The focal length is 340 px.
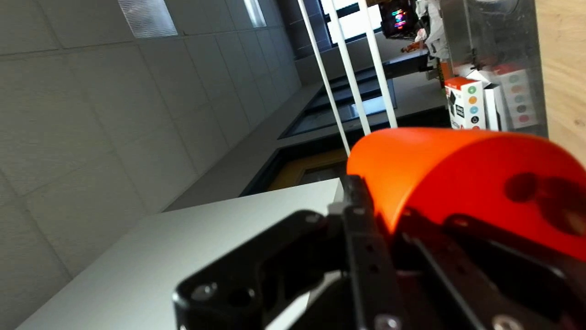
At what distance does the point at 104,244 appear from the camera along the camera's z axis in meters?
1.763

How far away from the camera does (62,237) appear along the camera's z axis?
1587 millimetres

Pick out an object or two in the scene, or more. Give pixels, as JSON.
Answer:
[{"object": "red-orange cup", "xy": [398, 160]}]

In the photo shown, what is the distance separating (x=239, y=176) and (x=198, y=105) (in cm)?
69.2

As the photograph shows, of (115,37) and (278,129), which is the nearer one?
(115,37)

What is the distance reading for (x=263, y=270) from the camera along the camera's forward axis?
9.6 cm

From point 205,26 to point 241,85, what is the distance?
2.015ft

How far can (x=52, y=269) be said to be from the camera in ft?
4.991

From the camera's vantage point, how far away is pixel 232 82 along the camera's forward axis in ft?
10.417

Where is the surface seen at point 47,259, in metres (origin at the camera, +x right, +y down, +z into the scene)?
(-1.116, 0.424, 1.512)

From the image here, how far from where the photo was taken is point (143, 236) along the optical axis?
122.0cm

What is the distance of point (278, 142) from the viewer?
3.074 meters

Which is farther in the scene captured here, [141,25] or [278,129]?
[278,129]

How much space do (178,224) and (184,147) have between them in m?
1.347

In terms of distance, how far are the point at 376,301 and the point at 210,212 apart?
115.2cm

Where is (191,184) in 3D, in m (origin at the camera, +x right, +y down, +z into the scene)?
(-0.762, 0.139, 2.452)

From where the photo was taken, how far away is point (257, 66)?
3.658 meters

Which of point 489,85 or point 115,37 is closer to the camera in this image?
point 489,85
